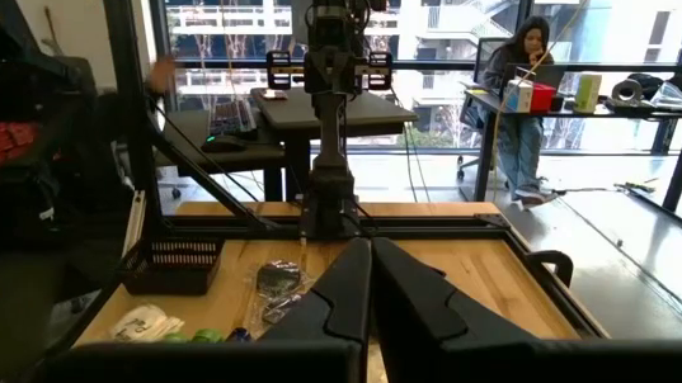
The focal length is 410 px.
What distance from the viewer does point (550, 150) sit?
143.34 inches

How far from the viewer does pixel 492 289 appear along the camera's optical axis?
701 millimetres

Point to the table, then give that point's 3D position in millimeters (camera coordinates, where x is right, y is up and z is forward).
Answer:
[201,315], at (-213, -188, 629)

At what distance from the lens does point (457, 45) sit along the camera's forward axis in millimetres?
3412

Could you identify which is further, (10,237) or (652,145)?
(652,145)

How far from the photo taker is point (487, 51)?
9.661 feet

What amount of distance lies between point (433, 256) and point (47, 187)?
78.2 cm

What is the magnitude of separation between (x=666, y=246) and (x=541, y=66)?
130.1cm

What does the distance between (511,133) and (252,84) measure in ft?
6.920

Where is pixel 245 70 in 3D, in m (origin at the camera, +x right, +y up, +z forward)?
(-0.808, 1.030, 3.460)

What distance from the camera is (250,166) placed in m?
1.143

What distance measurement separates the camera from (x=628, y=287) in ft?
6.863

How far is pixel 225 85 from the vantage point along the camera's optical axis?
349.5 cm

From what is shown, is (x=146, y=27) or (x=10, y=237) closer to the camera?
(x=10, y=237)

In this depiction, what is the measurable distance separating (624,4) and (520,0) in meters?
0.830

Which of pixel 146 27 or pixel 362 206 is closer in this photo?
pixel 362 206

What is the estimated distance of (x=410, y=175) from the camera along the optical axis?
331.8 centimetres

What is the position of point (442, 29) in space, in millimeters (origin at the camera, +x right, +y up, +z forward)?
(836, 1336, 3369)
